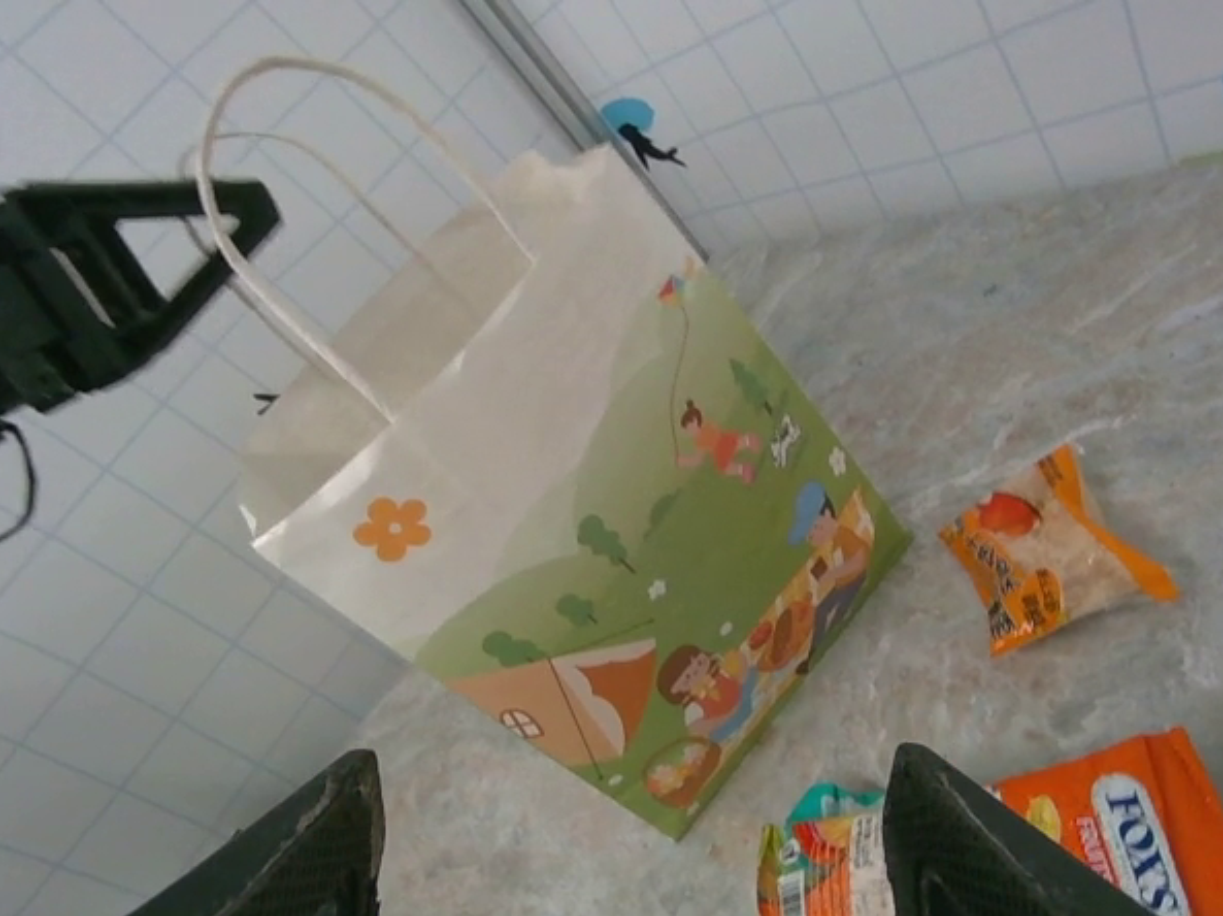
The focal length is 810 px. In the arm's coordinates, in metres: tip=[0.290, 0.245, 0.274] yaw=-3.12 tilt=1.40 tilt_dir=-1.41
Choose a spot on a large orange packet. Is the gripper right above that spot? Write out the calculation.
Large orange packet: at (1143, 789)
Going straight down, the gripper lands: below the picture
Gap right in the picture: about 0.036 m
Gap up in the picture: about 0.085 m
Picture right, in the arm's axes = (cos(yaw), sin(yaw)) = (cos(-3.12), sin(-3.12)) = (-1.000, -0.022)
Picture up, in the arm's axes = (-sin(yaw), cos(yaw)) = (0.022, -1.000)
Move = gap right * picture right + gap up * picture up = 0.036 * (-1.000, -0.022) + 0.085 * (0.022, -1.000) = (-0.034, -0.086) m
Goal = tip + move = (0.290, 0.245) + (-0.034, -0.086) = (0.256, 0.159) m
Length of the move = sqrt((-0.034)^2 + (-0.086)^2) = 0.092 m
Lined up (within 0.02 m)? 0.092 >= 0.02, so no
